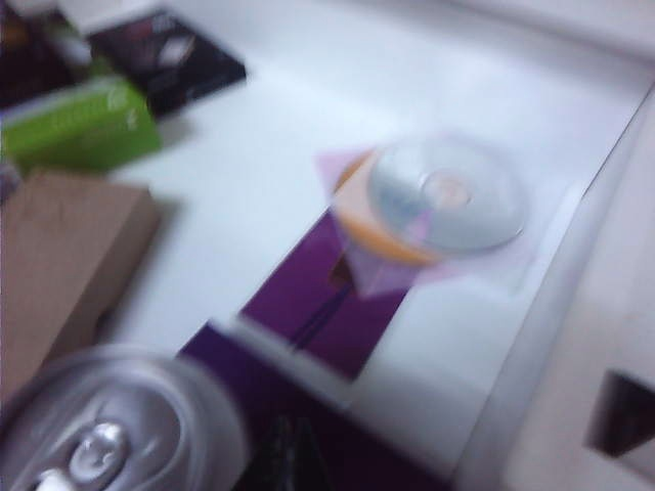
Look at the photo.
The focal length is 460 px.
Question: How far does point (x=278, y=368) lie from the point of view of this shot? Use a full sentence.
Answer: From the lens, point (x=278, y=368) is about 25.8 centimetres away.

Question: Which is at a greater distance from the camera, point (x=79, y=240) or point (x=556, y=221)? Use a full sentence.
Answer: Of point (x=79, y=240) and point (x=556, y=221), the one sitting further away is point (x=556, y=221).

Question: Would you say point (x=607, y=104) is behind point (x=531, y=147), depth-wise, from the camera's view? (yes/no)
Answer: No

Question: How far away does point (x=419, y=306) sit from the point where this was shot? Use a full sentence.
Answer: The camera is separated from point (x=419, y=306) by 29.3 centimetres.

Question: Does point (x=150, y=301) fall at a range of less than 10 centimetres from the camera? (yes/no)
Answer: No

